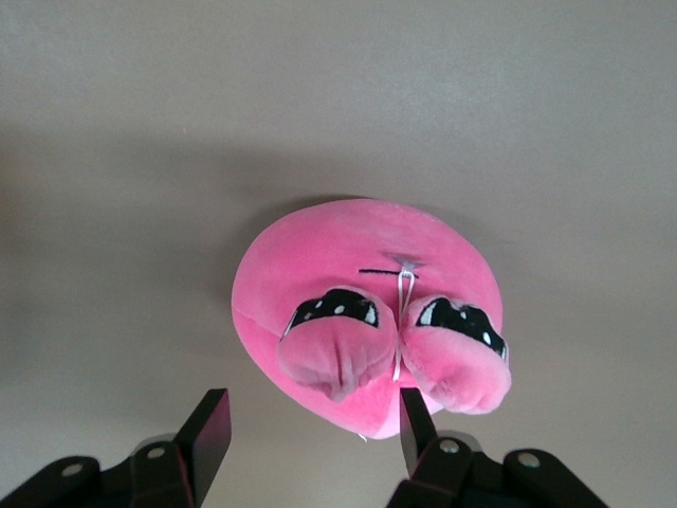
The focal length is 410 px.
the surface at (632, 260) camera distance (centimetres): 34.5
the surface at (337, 266) → the surface at (92, 377) length (centimetres): 30.6
real distance the surface at (163, 352) to the surface at (599, 48) (centimetres): 43.8
the surface at (163, 352) z distance from camera (centimetres): 38.1
distance between the surface at (329, 393) and the surface at (517, 329) (centimetres): 24.7
the surface at (517, 329) vs the surface at (599, 48) closest: surface at (599, 48)
depth to the surface at (329, 393) (centimetres): 18.2
